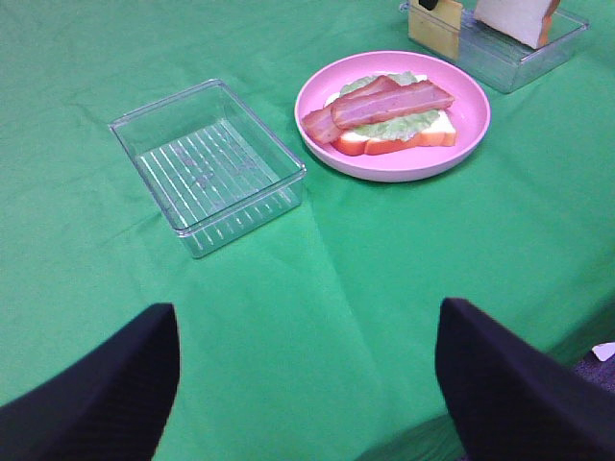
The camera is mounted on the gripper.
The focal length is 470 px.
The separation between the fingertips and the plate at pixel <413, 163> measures 40.4 cm.
